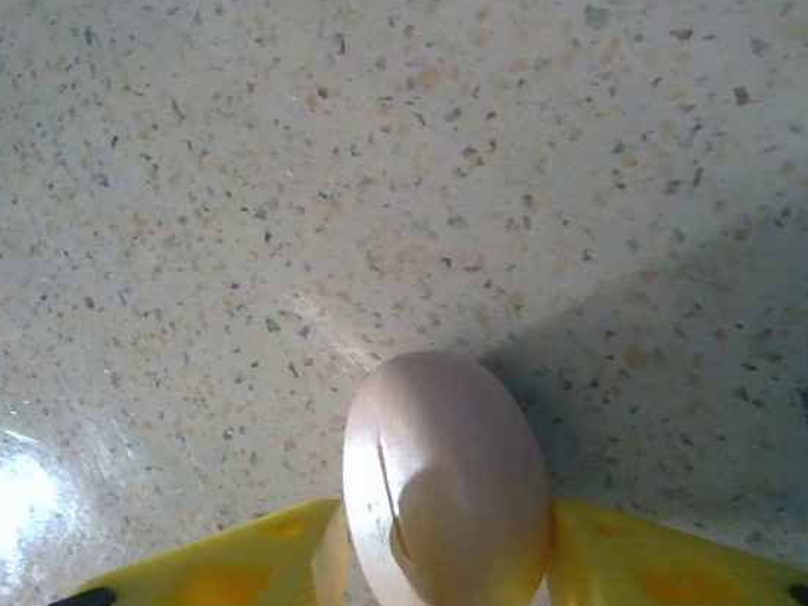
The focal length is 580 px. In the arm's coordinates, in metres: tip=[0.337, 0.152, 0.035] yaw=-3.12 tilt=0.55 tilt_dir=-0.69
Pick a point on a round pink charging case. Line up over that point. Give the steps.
Round pink charging case: at (442, 469)
Where the gripper would land: (444, 527)
Error right in the picture ~ 0.001 m
Error up in the picture ~ 0.011 m
Picture right, in the arm's axes = (cos(yaw), sin(yaw)) = (cos(-3.12), sin(-3.12)) = (-1.000, -0.022)
Picture up, in the arm's axes = (-sin(yaw), cos(yaw)) = (0.022, -1.000)
Move = error right * picture right + error up * picture up = 0.001 * (-1.000, -0.022) + 0.011 * (0.022, -1.000) = (-0.001, -0.011) m
Target = tip + move = (0.337, 0.152) + (-0.001, -0.011) = (0.336, 0.141) m
Distance to move = sqrt((-0.001)**2 + (-0.011)**2) = 0.011 m
Lined up already (within 0.02 m)? 0.011 < 0.02, so yes
